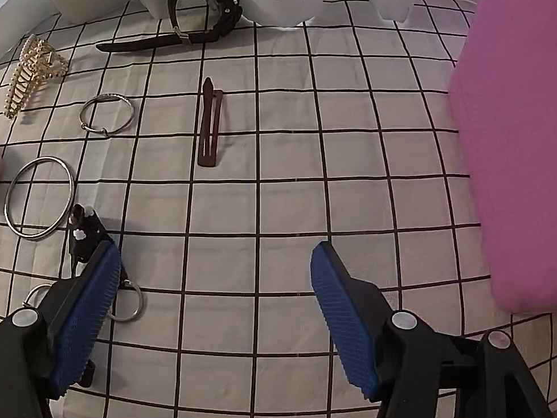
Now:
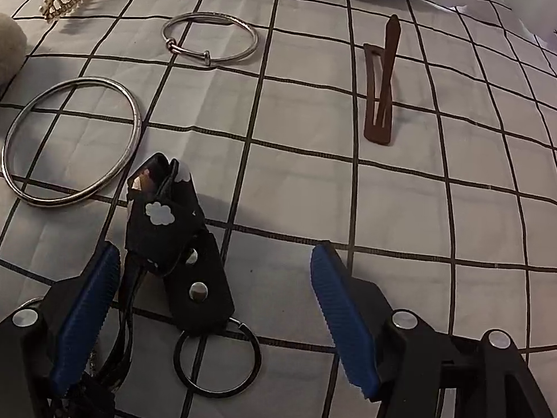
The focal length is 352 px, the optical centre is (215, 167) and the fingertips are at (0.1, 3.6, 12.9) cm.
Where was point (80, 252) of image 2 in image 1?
[55, 258]
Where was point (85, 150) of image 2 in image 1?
[48, 203]
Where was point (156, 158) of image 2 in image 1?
[76, 207]
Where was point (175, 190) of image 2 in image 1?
[85, 221]
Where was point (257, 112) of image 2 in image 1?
[134, 162]
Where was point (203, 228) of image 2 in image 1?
[106, 236]
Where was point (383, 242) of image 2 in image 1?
[204, 229]
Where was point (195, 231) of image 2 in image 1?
[100, 239]
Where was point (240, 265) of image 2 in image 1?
[128, 253]
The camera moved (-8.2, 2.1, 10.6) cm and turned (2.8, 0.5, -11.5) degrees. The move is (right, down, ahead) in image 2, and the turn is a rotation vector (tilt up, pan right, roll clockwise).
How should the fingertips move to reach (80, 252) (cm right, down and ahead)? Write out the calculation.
Same point in image 1: (55, 258)
Lens distortion: too large to triangulate
Depth ~ 12.5 cm
Right of the camera ~ -5.2 cm
Down from the camera ~ 3.2 cm
Offset = (right, down, depth) - fingertips = (-5.2, 3.2, 12.5) - (0.1, 3.6, 12.9) = (-5.3, -0.4, -0.4) cm
Between the fingers? no
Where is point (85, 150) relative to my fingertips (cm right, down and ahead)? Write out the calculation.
Same point in image 1: (48, 203)
Lens distortion: too large to triangulate
Depth ~ 14.9 cm
Right of the camera ~ -5.8 cm
Down from the camera ~ -0.8 cm
Offset = (right, down, depth) - fingertips = (-5.8, -0.8, 14.9) - (0.1, 3.6, 12.9) = (-5.9, -4.4, 2.0) cm
Between the fingers? no
